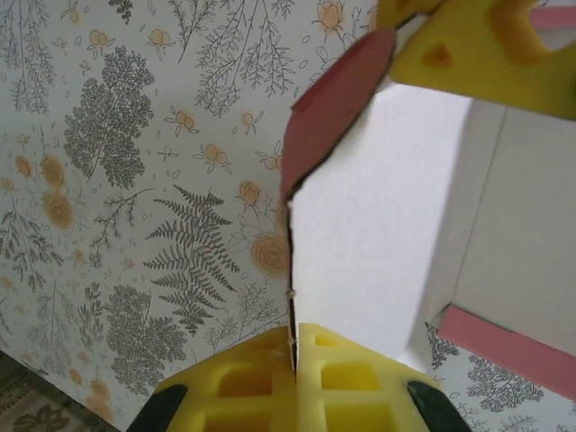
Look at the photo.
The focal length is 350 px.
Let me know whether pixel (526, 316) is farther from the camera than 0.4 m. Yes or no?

No

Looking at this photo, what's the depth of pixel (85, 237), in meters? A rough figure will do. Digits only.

0.36

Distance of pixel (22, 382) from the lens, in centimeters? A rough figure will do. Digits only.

53

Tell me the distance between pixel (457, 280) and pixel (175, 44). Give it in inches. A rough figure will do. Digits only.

11

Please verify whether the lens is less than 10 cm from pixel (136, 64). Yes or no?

No

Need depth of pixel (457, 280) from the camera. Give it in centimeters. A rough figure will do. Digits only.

25

